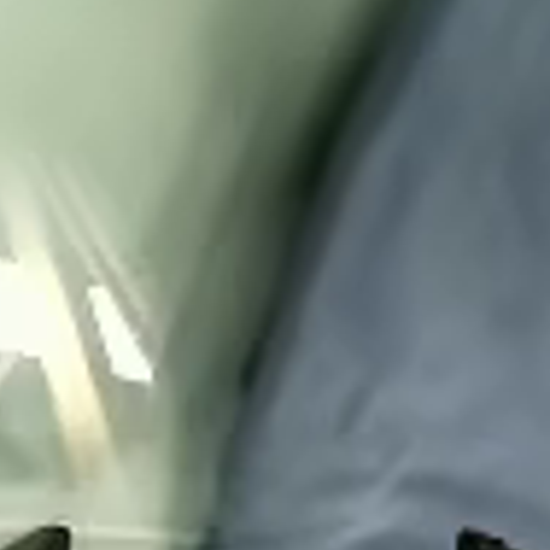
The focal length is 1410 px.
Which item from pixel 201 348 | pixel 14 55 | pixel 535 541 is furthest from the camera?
pixel 535 541

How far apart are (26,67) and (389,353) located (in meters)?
0.088

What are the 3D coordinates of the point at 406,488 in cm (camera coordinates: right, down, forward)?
(2.3, 3.7, 24.1)

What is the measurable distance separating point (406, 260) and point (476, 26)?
3.9cm

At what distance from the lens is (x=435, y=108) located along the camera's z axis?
0.181 m

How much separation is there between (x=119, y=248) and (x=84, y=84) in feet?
0.082

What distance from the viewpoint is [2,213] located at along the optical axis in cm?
15.6

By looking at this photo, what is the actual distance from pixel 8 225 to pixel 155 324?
0.030m

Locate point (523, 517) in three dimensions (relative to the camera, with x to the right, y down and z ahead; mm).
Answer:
(49, 48, 273)

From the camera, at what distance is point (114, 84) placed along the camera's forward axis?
0.151 m

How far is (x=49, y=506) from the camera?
195 millimetres

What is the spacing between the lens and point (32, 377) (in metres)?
0.176

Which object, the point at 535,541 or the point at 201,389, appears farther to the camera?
the point at 535,541

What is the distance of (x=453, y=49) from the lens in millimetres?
176

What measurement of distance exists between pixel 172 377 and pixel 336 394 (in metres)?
0.035

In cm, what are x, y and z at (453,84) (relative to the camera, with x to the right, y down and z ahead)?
(2.3, -2.4, 18.0)

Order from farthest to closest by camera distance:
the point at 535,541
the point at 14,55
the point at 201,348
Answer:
the point at 535,541 → the point at 201,348 → the point at 14,55

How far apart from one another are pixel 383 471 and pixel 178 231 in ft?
0.260

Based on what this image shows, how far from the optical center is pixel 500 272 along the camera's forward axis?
0.214m

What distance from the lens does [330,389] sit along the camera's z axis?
0.698 feet

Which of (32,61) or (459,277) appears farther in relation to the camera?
(459,277)

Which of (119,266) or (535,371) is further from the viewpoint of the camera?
(535,371)

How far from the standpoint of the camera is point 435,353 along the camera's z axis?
22.0 centimetres
